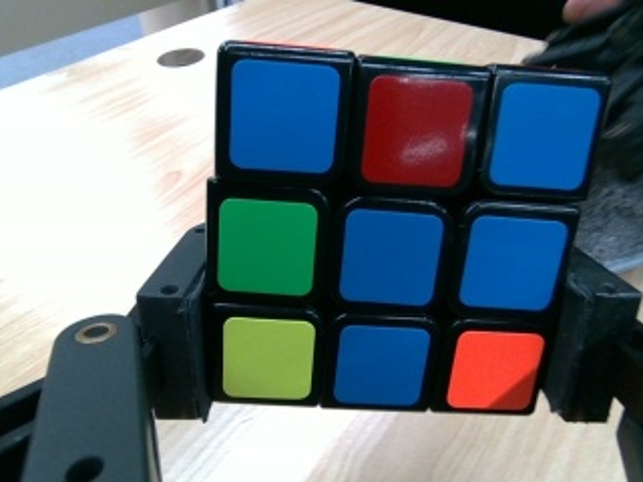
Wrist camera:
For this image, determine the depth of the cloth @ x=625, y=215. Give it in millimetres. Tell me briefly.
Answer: Somewhere near 241 mm.
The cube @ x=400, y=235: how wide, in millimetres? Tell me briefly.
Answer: 17 mm or so.
